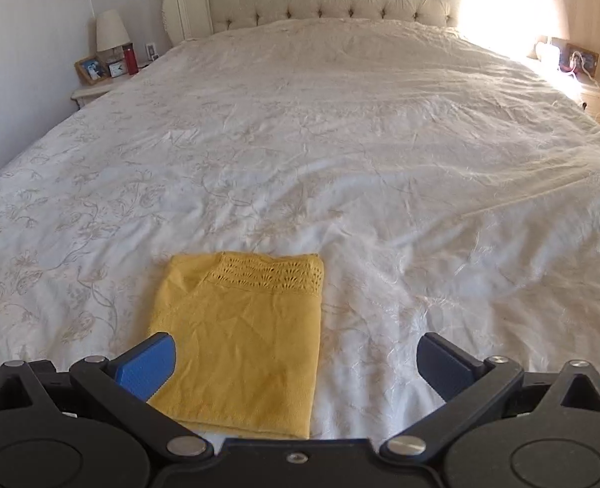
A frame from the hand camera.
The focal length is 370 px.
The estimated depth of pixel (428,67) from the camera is 114 cm.
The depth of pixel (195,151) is 77 cm.
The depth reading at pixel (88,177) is 74 cm.
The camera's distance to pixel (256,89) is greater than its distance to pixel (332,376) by 72 cm.
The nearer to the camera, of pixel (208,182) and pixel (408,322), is pixel (408,322).
